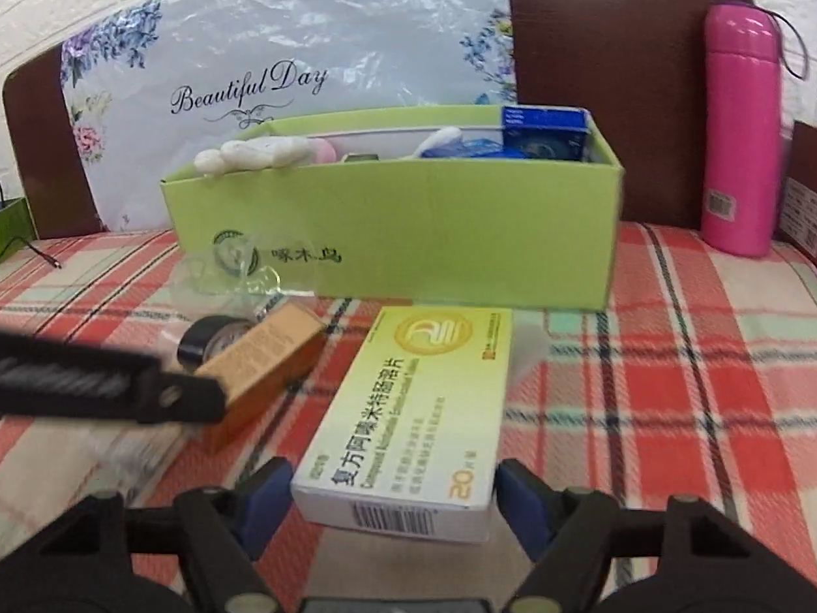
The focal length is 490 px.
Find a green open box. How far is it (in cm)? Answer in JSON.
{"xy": [457, 234], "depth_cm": 25.6}
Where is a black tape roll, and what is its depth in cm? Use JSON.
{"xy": [209, 338], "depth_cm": 22.2}
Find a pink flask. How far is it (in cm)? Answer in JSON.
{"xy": [744, 129], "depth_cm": 25.7}
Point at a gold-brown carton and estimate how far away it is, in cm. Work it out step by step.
Position in the image: (268, 364)
Endpoints: (229, 345), (276, 398)
Size in the image = √((276 - 229)² + (398 - 345)²) = 71 px
Real size ≈ 3.4 cm
Depth = focal length × real size / size in the image = 490 × 3.4 / 71 = 23.5 cm
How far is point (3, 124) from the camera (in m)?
0.48
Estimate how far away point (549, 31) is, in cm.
30.5
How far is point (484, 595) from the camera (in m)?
0.15
